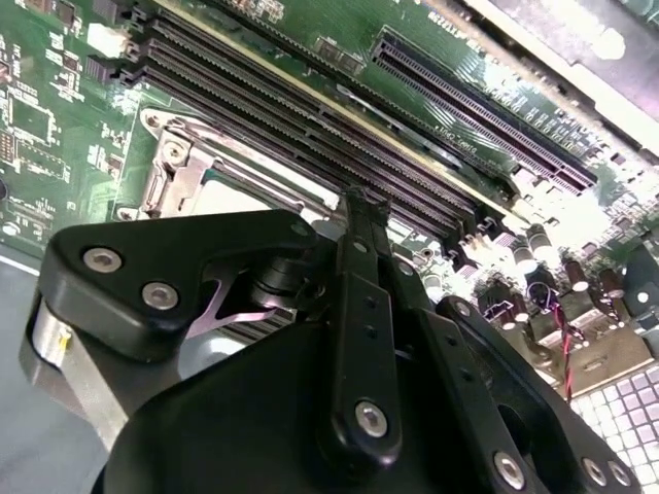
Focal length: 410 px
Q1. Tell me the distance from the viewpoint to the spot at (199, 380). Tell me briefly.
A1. Roughly 64 mm from the viewpoint.

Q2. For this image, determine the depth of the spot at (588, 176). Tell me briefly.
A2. I'd estimate 139 mm.

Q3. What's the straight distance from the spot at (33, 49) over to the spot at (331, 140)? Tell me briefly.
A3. 111 mm or so.

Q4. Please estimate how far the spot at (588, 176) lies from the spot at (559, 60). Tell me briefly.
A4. approx 93 mm

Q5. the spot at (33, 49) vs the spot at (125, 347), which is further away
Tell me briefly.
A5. The spot at (33, 49) lies farther out.

